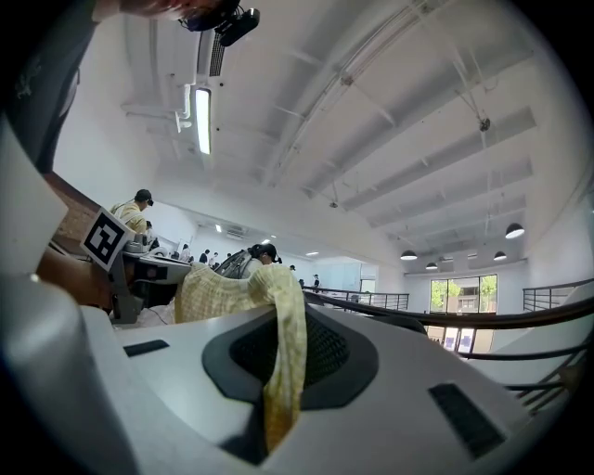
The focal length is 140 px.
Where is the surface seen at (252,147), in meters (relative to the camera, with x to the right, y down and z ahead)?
(-0.996, -1.904, 2.690)

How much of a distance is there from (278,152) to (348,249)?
3787 millimetres

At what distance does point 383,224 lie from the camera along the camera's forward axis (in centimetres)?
471.8

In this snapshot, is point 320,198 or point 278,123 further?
point 320,198

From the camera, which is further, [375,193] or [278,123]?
[375,193]

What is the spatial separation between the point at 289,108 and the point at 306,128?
444 millimetres

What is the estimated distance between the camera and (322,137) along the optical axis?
242.8cm

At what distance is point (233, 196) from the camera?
3.495 m

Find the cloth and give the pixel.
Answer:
(283, 372)

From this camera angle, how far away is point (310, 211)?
14.242ft

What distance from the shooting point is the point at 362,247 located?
5049mm

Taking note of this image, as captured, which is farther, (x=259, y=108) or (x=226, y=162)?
(x=226, y=162)

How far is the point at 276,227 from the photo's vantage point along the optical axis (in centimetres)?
395.7

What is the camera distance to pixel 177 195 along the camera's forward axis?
290.5 cm

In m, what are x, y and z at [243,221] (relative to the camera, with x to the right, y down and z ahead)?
(-1.481, -0.373, 3.619)

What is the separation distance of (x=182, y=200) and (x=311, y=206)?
368.2 cm

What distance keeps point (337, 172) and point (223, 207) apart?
3048 millimetres

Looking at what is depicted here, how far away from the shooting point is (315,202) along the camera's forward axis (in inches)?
172.91
